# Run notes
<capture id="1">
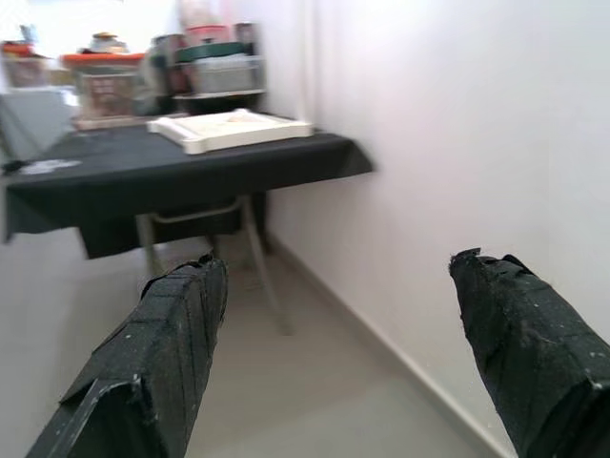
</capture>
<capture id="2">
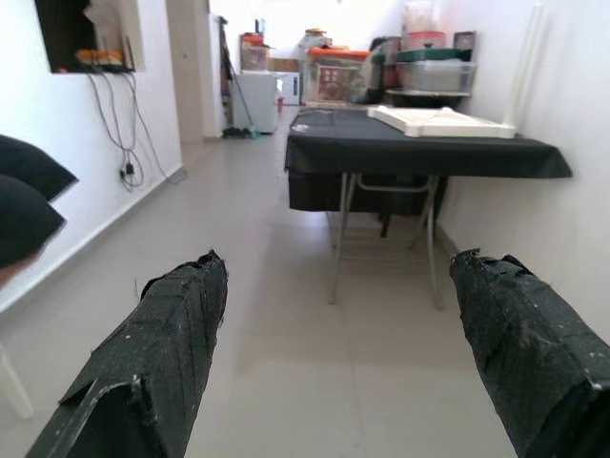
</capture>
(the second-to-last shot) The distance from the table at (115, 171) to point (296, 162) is 428 millimeters.
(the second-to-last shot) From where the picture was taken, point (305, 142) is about 1037 millimeters away.
